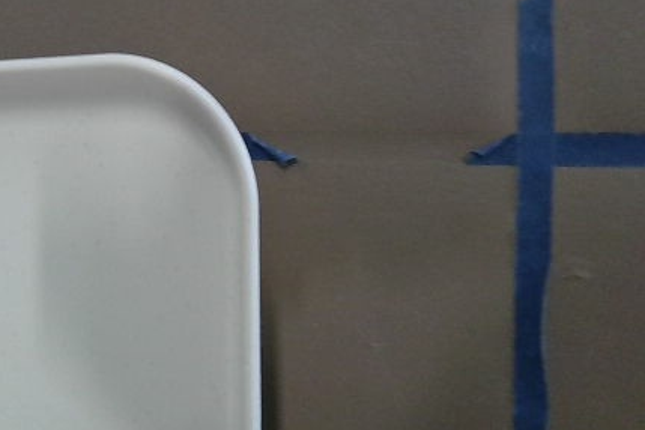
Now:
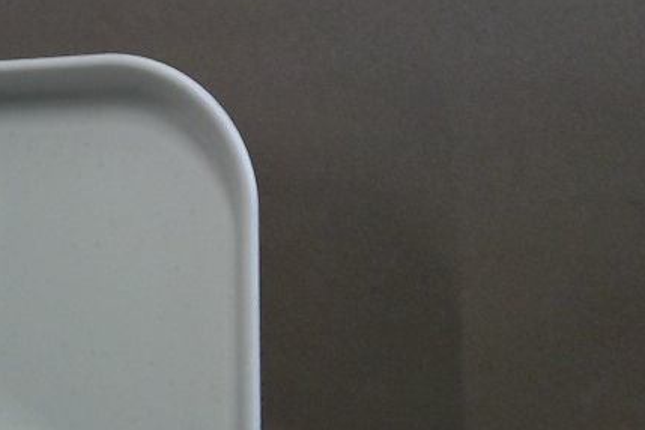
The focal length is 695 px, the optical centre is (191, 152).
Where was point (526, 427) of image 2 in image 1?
out of view
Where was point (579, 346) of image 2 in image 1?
out of view
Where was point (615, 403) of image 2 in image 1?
out of view
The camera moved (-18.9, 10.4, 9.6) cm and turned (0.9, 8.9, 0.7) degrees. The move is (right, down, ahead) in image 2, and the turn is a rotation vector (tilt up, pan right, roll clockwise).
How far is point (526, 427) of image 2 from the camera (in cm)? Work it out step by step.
Same point in image 1: out of view, so can't triangulate
Estimated depth ≈ 16.4 cm
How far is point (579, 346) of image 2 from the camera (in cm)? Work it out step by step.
Same point in image 1: out of view, so can't triangulate
Estimated depth ≈ 16.2 cm
